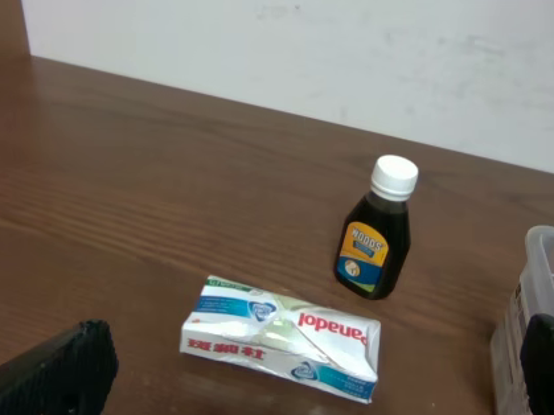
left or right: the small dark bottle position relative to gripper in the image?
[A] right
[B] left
A
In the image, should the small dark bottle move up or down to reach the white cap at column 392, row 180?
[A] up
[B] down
A
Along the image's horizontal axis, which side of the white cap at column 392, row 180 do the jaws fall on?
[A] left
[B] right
A
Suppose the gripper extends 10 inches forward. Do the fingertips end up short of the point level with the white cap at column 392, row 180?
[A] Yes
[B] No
B
